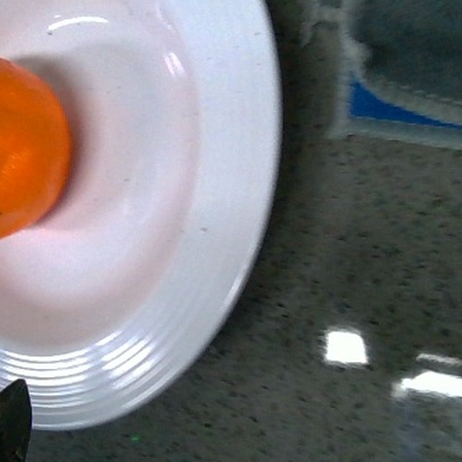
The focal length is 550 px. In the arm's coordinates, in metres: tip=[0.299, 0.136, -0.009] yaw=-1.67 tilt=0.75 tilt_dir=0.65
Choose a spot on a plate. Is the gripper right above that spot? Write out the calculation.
Plate: pixel (96, 304)
Where the gripper would land: (380, 339)
Error right in the image ~ -0.107 m
Error up in the image ~ 0.007 m
Image right, in the arm's axes = (cos(yaw), sin(yaw)) = (cos(-1.67), sin(-1.67)) = (-0.099, -0.995)
Image up, in the arm's axes = (-sin(yaw), cos(yaw)) = (0.995, -0.099)
Move = error right * image right + error up * image up = -0.107 * (-0.099, -0.995) + 0.007 * (0.995, -0.099) = (0.018, 0.106) m
Target = tip + move = (0.299, 0.136) + (0.018, 0.106) = (0.317, 0.242) m
Distance to move = sqrt(0.018**2 + 0.106**2) = 0.108 m
Lined up (within 0.02 m)? 0.108 >= 0.02, so no
